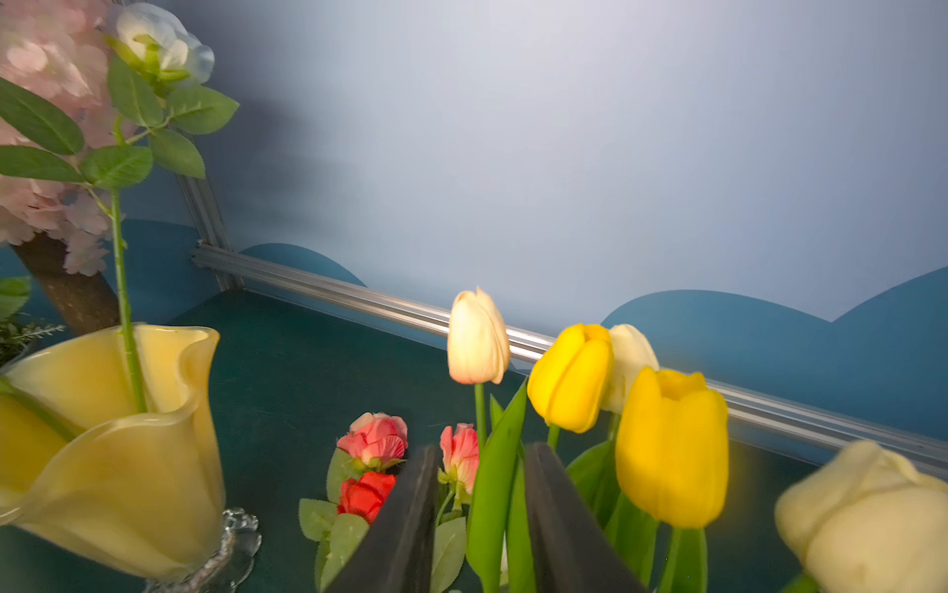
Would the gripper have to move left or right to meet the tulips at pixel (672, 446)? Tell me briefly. To line up with the tulips at pixel (672, 446), the gripper must shift right.
